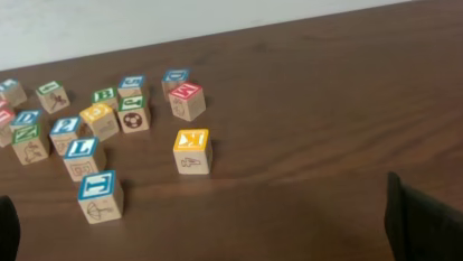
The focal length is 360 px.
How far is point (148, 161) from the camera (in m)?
0.370
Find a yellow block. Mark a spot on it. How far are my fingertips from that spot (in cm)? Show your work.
Where the fingertips would meet: pixel (192, 226), depth ≈ 9.5 cm
Yellow block: pixel (192, 138), depth ≈ 34.1 cm
Ahead = object depth − fingertip depth = 34.1 − 9.5 = 24.6 cm
Right of the fingertips ≈ 0.0 cm
Down from the fingertips ≈ 0.8 cm
Total distance = √(ahead² + right² + down²) = √(24.6² + 0.0² + 0.8²) = 24.6 cm
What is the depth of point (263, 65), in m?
0.499
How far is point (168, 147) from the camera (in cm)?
38.4
